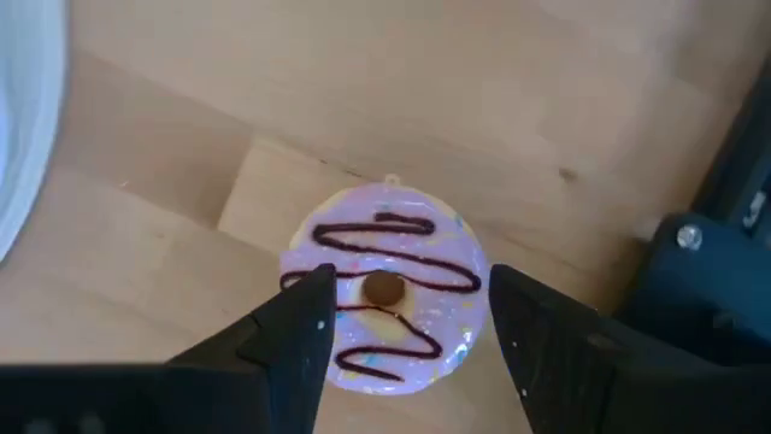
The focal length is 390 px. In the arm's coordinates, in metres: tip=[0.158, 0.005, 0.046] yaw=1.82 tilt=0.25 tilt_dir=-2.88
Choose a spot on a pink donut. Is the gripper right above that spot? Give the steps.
Pink donut: at (386, 299)
Spot straight below the gripper: (413, 251)
Error right in the image ~ -0.010 m
Error up in the image ~ -0.019 m
Image right, in the arm's axes = (cos(yaw), sin(yaw)) = (cos(1.82), sin(1.82)) = (-0.247, 0.969)
Image up, in the arm's axes = (-sin(yaw), cos(yaw)) = (-0.969, -0.247)
Move = error right * image right + error up * image up = -0.010 * (-0.247, 0.969) + (-0.019) * (-0.969, -0.247) = (0.021, -0.005) m
New position = tip + move = (0.158, 0.005) + (0.021, -0.005) = (0.179, 0.000) m
Length of the move = sqrt(0.021**2 + (-0.005)**2) = 0.022 m
Lined up (within 0.02 m)? 0.022 >= 0.02, so no
